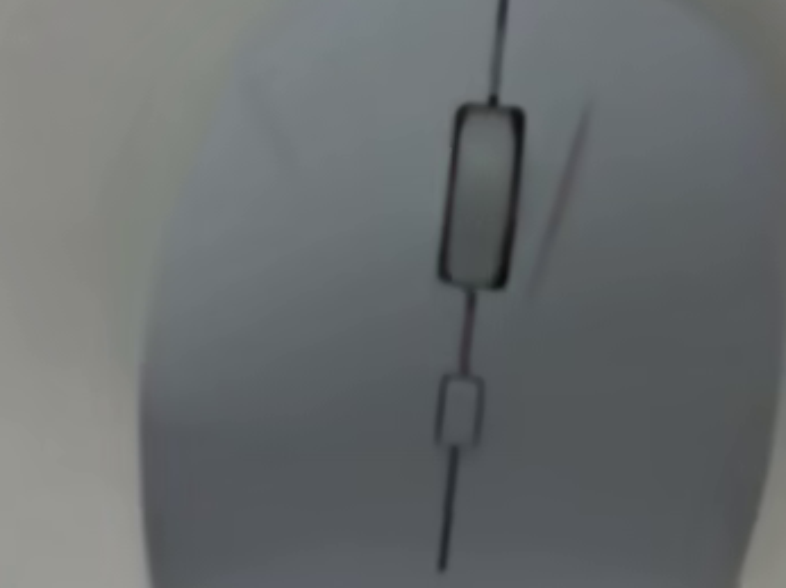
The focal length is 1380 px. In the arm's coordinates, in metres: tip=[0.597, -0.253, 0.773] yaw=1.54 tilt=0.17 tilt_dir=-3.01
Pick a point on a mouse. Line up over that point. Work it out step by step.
Mouse: at (464, 343)
Where the gripper would land: (411, 500)
Offset right in the image ≈ 0.005 m
Offset up in the image ≈ 0.014 m
Image right, in the arm's axes = (cos(yaw), sin(yaw)) = (cos(1.54), sin(1.54)) = (0.031, 1.000)
Image up, in the arm's axes = (-sin(yaw), cos(yaw)) = (-1.000, 0.031)
Move = offset right · image right + offset up · image up = 0.005 · (0.031, 1.000) + 0.014 · (-1.000, 0.031) = (-0.014, 0.005) m
New position = tip + move = (0.597, -0.253) + (-0.014, 0.005) = (0.583, -0.248) m
Distance to move = √((-0.014)² + 0.005²) = 0.015 m
Lined up before moving (within 0.02 m)? 0.015 < 0.02, so yes
